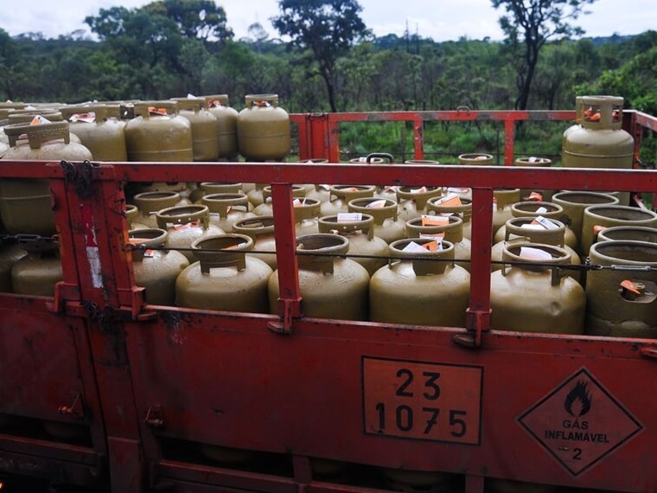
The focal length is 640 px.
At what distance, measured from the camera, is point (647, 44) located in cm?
1946

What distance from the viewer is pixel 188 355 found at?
3030 mm

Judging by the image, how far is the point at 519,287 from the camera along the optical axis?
2.81m

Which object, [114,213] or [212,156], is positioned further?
[212,156]

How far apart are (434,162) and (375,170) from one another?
3254 millimetres

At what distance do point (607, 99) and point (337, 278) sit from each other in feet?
10.9

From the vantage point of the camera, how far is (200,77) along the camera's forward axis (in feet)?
83.8

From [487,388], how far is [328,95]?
20.2m

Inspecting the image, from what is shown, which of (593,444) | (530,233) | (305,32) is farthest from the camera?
(305,32)

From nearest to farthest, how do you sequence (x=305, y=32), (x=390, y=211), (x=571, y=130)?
(x=390, y=211) → (x=571, y=130) → (x=305, y=32)

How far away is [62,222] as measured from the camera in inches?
119

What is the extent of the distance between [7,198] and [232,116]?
11.0ft

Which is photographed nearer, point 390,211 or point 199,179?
point 199,179

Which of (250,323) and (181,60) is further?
(181,60)

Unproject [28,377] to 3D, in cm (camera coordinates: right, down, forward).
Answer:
(-156, 68, 335)

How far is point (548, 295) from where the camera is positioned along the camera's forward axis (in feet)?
9.03

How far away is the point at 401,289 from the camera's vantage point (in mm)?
2866

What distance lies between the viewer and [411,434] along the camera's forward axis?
2.80m

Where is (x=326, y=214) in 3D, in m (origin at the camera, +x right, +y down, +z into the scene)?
(-0.02, -0.24, 4.65)

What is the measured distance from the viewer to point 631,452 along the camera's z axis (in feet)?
8.43

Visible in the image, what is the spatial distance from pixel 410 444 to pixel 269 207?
2.40m

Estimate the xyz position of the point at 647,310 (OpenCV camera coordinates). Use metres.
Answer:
(1.37, 0.27, 2.71)

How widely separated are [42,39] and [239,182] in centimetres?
4659
